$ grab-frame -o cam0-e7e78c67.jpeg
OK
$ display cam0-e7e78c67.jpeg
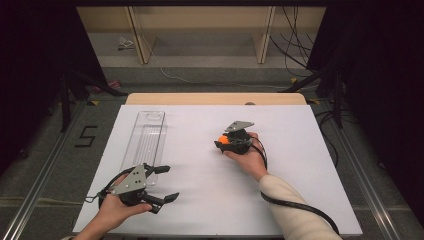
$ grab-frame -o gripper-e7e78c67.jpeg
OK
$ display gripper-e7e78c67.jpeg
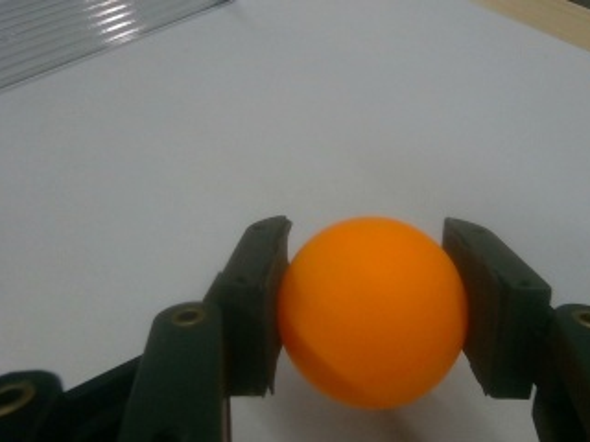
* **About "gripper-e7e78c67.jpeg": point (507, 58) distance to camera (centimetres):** 21.3
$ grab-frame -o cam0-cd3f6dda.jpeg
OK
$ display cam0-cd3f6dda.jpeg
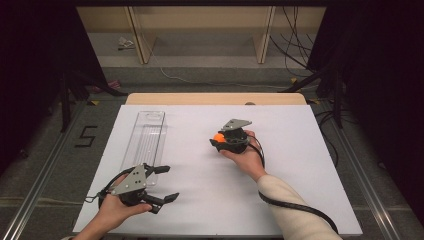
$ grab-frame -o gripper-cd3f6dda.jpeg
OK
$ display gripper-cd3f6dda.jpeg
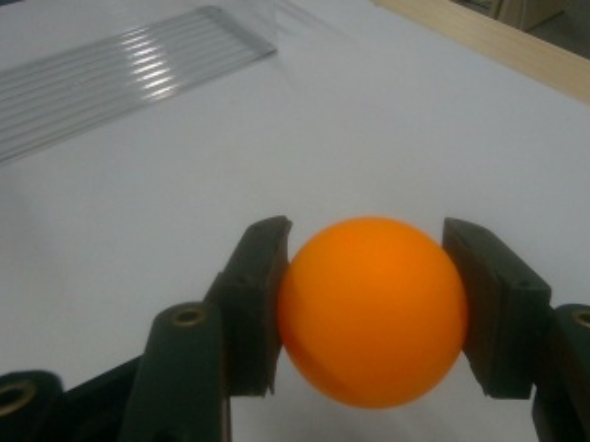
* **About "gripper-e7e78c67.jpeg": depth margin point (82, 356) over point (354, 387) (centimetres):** 6.4
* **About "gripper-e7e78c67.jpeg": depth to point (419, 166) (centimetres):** 17.0
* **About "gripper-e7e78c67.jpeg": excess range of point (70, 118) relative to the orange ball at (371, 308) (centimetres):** 13.8
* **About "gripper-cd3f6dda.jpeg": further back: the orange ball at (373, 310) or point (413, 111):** point (413, 111)
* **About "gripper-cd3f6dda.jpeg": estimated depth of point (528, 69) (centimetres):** 29.3
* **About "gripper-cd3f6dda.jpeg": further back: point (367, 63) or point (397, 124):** point (367, 63)
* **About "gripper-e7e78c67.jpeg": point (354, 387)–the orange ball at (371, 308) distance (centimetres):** 1.6
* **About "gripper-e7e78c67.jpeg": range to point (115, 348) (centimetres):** 13.2
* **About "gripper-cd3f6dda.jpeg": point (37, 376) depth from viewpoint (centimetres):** 6.0
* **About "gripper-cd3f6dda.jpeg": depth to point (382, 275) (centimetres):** 6.3
